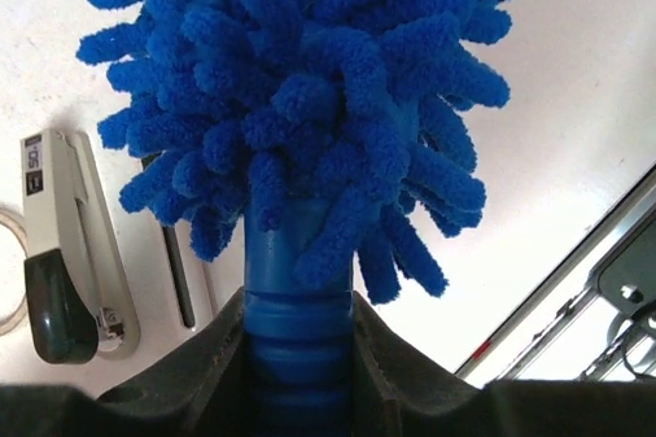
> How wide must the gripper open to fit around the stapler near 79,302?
Something like 2 inches.
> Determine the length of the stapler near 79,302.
6 inches or so.
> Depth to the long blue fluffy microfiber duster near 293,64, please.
It's about 4 inches away.
